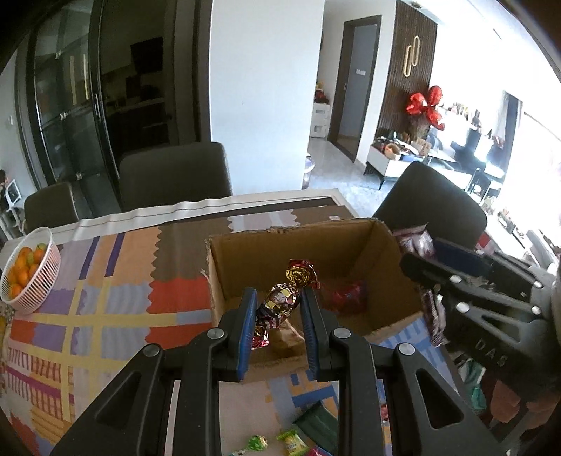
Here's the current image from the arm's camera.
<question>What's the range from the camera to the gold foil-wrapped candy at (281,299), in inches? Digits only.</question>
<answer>4.5</answer>
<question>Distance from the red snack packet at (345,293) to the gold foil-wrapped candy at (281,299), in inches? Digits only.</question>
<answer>9.3</answer>
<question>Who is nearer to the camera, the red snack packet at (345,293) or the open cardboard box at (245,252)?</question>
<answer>open cardboard box</answer>
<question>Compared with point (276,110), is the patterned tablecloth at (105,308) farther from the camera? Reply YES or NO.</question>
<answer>NO</answer>
